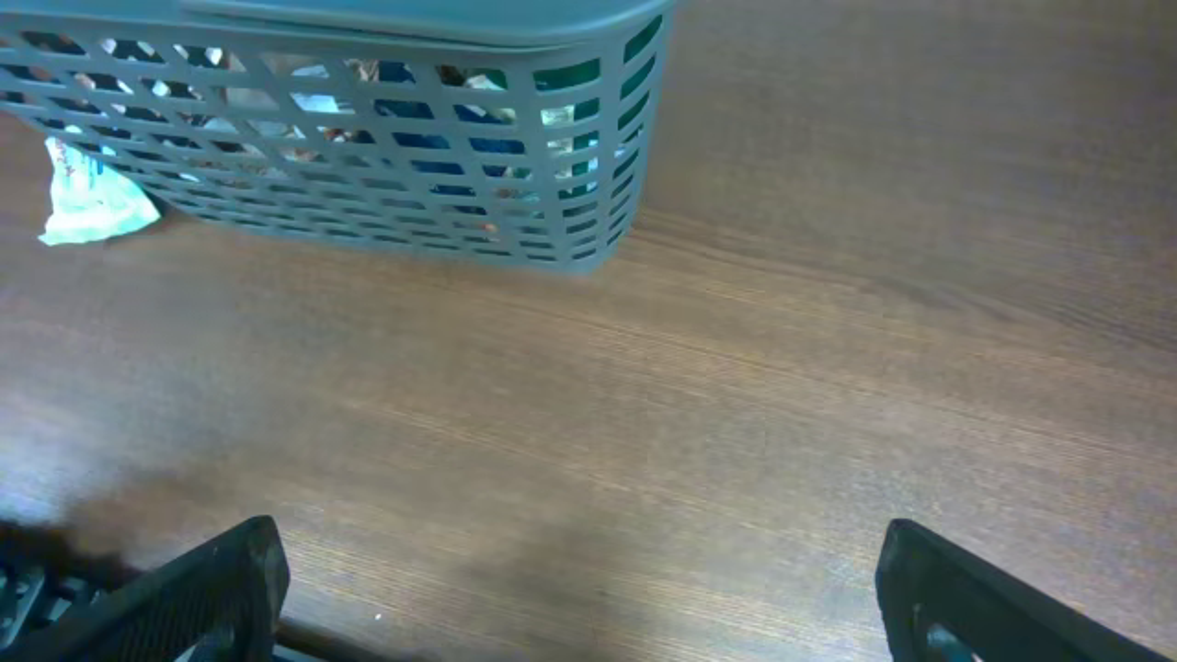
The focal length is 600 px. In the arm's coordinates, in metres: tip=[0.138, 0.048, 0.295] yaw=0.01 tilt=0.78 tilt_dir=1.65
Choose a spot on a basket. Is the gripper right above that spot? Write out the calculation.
Basket: pixel (431, 135)
Spot straight below the gripper: (617, 545)
Gap right in the image ≈ -0.081 m
Gap up in the image ≈ 0.180 m
Image right, in the arm's axes = (cos(yaw), sin(yaw)) = (cos(0.01), sin(0.01)) = (1.000, 0.010)
Image up, in the arm's axes = (-sin(yaw), cos(yaw)) = (-0.010, 1.000)
Move = gap right × image right + gap up × image up = -0.081 × (1.000, 0.010) + 0.180 × (-0.010, 1.000) = (-0.083, 0.179) m
New position = tip + move = (0.138, 0.048) + (-0.083, 0.179) = (0.055, 0.227) m
Length of the move = √((-0.083)² + 0.179²) = 0.197 m
Lined up (within 0.02 m)? 0.197 ≥ 0.02, so no
